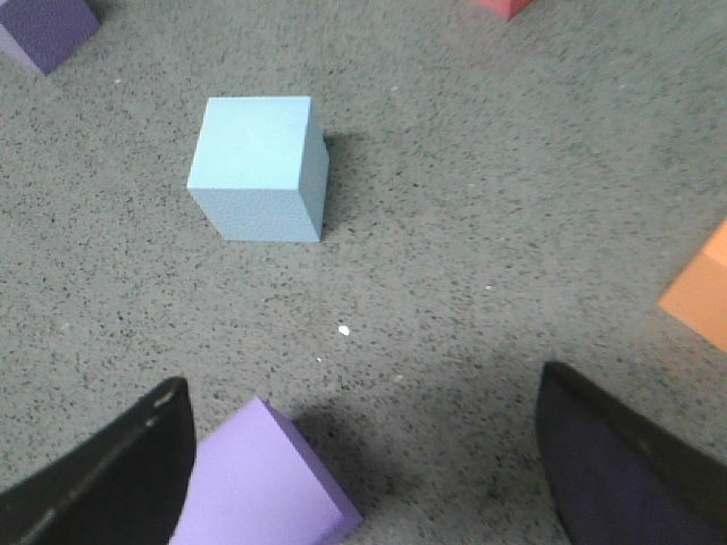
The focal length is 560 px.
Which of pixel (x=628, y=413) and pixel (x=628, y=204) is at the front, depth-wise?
pixel (x=628, y=413)

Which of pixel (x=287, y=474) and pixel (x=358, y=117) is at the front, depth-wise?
pixel (x=287, y=474)

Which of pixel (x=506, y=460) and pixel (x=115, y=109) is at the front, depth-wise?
pixel (x=506, y=460)

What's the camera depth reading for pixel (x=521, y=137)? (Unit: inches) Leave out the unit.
13.9

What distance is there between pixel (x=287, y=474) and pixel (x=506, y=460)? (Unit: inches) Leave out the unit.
4.4

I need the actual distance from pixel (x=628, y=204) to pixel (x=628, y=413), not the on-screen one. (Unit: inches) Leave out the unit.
10.4

